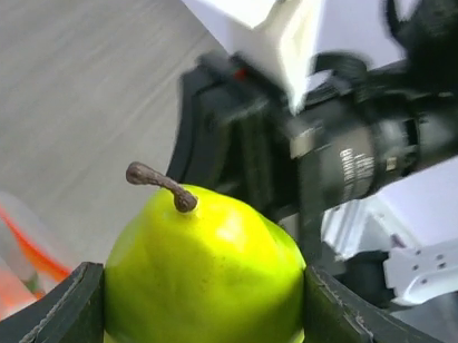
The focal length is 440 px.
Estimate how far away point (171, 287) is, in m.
0.117
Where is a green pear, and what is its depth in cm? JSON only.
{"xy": [204, 286], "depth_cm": 11.6}
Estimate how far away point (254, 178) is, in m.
0.177
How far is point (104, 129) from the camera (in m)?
0.524
